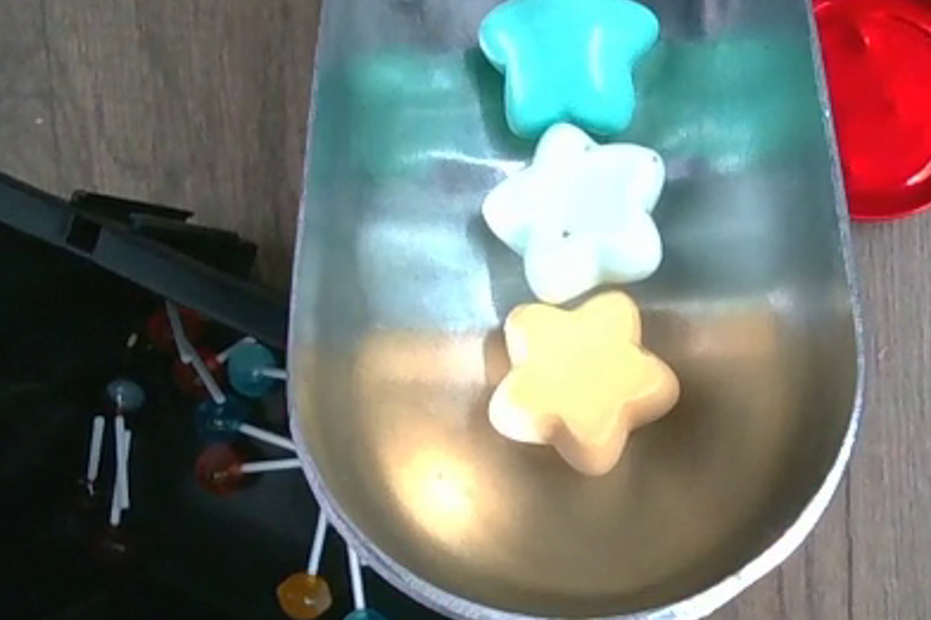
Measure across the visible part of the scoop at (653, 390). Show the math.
Real span ≈ 6.2 cm
Endpoints: (292, 418), (860, 374)
Span in the image = √((860 − 292)² + (418 − 374)²) = 570 px
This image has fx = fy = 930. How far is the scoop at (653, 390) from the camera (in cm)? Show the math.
Depth = focal length × real span / span in the image = 930 × 6.2 / 570 = 10.1 cm
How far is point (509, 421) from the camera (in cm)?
11.0
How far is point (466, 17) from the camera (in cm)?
12.4
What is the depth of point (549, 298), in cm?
11.4
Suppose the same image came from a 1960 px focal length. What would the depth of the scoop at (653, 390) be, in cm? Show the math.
Depth = focal length × real span / span in the image = 1960 × 6.2 / 570 = 21.3 cm
